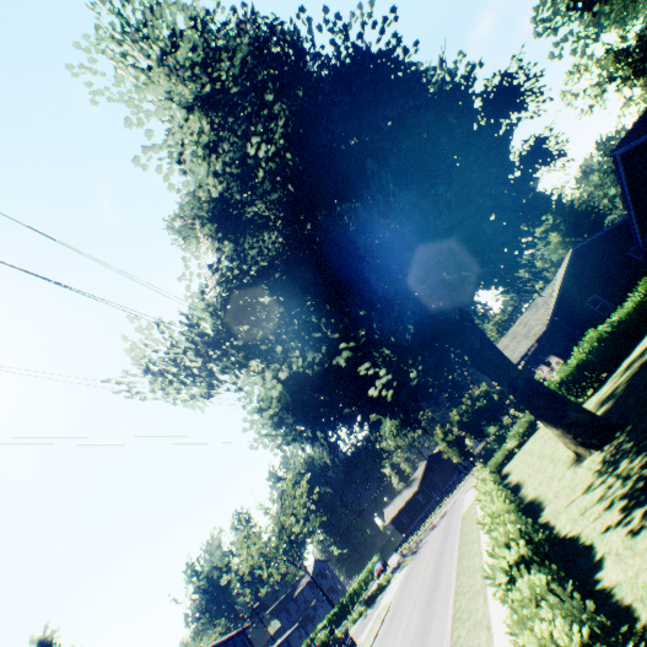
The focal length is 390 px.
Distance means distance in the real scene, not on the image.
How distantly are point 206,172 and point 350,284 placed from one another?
5.09 metres

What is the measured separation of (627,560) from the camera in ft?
27.5

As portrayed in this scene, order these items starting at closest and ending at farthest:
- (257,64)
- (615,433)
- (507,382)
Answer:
(257,64), (615,433), (507,382)

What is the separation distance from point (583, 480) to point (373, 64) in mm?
17592

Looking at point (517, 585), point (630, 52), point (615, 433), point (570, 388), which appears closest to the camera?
point (517, 585)

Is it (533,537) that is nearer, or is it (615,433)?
(533,537)

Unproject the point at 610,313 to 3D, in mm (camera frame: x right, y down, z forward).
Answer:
(20903, -828, 28014)

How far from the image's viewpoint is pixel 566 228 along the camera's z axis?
133 feet

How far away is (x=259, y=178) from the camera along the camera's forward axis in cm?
1256

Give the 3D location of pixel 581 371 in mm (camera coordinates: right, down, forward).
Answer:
(16589, 2965, 25083)

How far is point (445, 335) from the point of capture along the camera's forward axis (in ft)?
42.9

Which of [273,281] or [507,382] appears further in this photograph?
[507,382]

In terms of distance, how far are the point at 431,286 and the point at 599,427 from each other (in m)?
9.35

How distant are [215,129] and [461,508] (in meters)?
40.4

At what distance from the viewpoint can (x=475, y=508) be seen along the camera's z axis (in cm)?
3062

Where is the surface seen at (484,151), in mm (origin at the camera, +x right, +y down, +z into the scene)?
(8981, -9662, 21045)

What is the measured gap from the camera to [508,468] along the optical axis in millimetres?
31866

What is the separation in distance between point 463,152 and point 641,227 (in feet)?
26.1

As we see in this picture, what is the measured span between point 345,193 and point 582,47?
898 inches

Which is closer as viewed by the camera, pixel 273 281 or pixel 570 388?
pixel 273 281

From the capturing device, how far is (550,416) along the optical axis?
16437 mm

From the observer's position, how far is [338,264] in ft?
35.4

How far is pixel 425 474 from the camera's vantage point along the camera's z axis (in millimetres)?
74237
